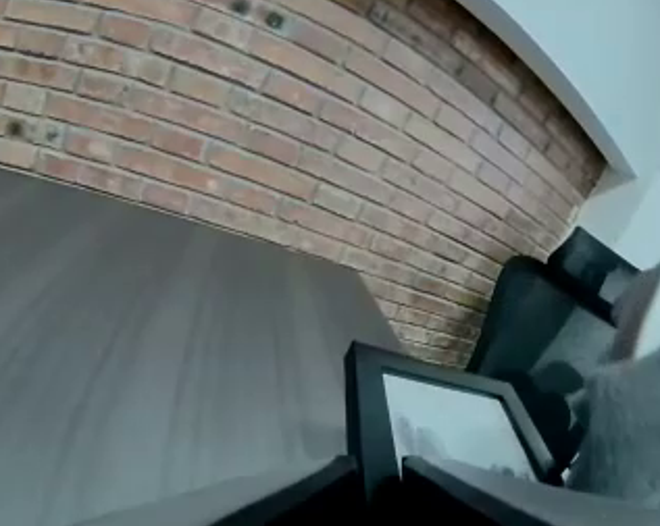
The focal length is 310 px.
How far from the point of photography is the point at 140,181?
25.88 inches

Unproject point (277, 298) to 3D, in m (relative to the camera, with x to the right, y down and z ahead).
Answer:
(-0.091, 0.060, 0.550)

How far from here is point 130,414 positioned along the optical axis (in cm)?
25.0

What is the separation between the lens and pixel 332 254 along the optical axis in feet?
2.680

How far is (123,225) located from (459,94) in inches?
30.92

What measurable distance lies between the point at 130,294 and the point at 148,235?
19.9 centimetres

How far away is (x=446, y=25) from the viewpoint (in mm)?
631

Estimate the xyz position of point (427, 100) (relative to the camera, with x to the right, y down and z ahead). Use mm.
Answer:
(220, -395, 701)

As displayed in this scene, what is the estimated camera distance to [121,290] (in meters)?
0.404

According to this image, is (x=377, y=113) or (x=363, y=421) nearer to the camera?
(x=363, y=421)

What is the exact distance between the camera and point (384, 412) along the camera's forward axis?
0.123 m

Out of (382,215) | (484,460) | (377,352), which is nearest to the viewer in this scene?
(484,460)

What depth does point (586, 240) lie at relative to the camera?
2.229 ft

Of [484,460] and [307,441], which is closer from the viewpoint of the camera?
[484,460]

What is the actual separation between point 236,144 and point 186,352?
0.478 m

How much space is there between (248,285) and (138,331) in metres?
0.221

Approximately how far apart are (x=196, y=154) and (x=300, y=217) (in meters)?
0.268

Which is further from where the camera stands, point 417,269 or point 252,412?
point 417,269

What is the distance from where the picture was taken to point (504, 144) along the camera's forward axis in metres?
0.776

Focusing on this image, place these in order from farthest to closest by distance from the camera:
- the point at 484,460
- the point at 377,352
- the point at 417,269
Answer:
1. the point at 417,269
2. the point at 377,352
3. the point at 484,460

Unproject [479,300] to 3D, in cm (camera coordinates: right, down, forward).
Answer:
(50.7, 12.0, 98.5)

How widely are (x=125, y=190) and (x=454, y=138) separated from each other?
77.8 centimetres

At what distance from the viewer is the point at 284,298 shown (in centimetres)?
55.9
